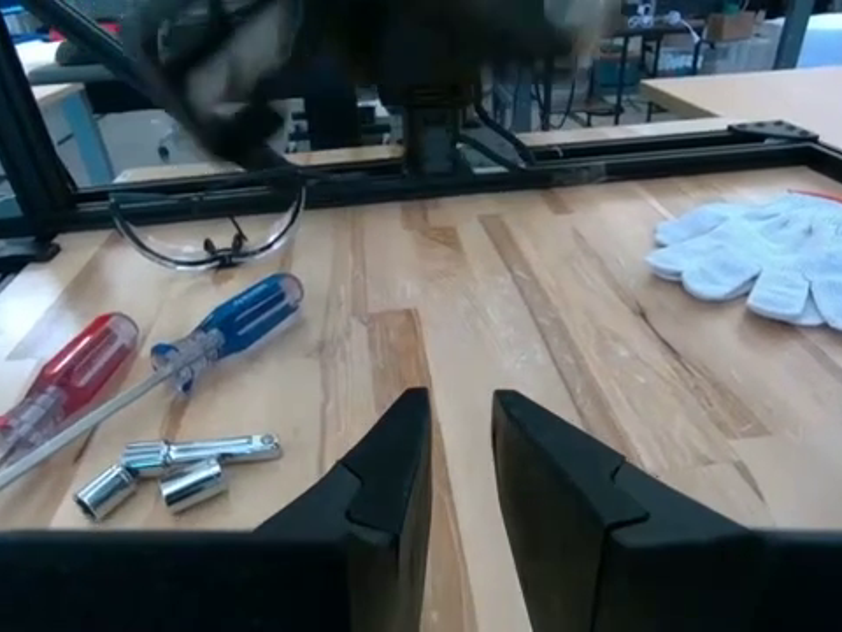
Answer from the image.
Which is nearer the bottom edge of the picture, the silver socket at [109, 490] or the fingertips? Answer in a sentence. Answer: The silver socket at [109, 490] is closer to the bottom edge than the fingertips.
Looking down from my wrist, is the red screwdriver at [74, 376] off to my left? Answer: yes
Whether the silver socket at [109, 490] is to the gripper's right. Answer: no
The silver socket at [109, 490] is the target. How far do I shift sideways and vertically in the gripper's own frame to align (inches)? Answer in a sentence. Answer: To center the silver socket at [109, 490] on the tool axis, the gripper moves 5.7 in left and 4.1 in down.
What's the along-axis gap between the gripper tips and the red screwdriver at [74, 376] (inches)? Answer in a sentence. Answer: Depth-wise, along the approach, the red screwdriver at [74, 376] lies in front of the fingers by 6.9 in.
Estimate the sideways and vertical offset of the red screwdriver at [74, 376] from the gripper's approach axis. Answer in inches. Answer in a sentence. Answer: To line the gripper up with the red screwdriver at [74, 376] in its own frame, it should move 7.5 in left and 3.1 in down.
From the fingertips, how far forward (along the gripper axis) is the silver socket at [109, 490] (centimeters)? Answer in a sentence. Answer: To be level with the silver socket at [109, 490], the gripper must still advance 11.1 cm.
